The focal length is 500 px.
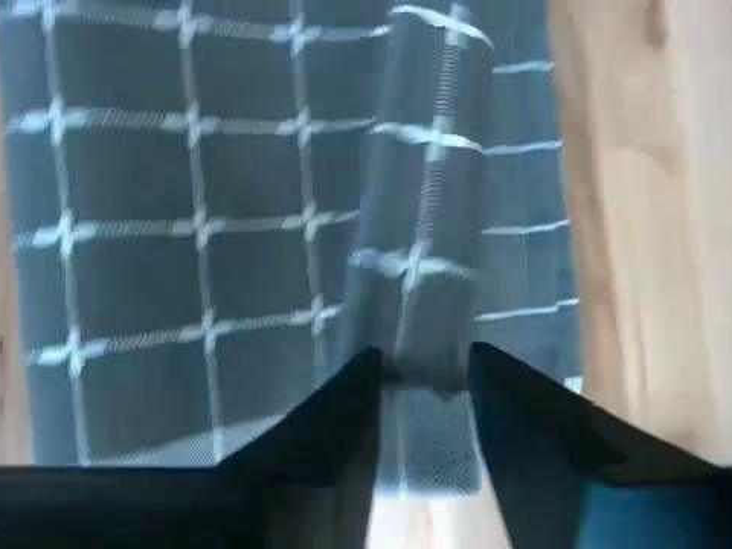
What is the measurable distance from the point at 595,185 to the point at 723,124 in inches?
2.91

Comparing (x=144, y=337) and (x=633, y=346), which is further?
(x=633, y=346)

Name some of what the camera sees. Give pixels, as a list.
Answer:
- grey cloth (421, 275)

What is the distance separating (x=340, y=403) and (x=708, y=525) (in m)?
0.047

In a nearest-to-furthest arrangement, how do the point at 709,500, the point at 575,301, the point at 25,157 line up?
the point at 709,500 < the point at 25,157 < the point at 575,301

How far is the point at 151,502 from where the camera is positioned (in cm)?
3.4

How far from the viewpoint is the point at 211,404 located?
0.139m

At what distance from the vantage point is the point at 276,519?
35 mm

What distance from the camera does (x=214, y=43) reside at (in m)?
0.143

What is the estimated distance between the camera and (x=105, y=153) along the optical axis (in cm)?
13.0

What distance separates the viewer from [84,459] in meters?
0.127

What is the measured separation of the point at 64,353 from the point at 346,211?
0.084 m

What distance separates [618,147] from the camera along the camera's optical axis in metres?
0.196

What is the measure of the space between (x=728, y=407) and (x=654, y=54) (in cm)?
15.5

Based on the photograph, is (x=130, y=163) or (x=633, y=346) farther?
(x=633, y=346)

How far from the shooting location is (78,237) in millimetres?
127

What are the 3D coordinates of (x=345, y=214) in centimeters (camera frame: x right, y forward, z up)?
(-0.6, 15.3, 1.9)

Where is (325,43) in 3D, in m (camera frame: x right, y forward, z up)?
(-0.012, 0.153, 0.071)
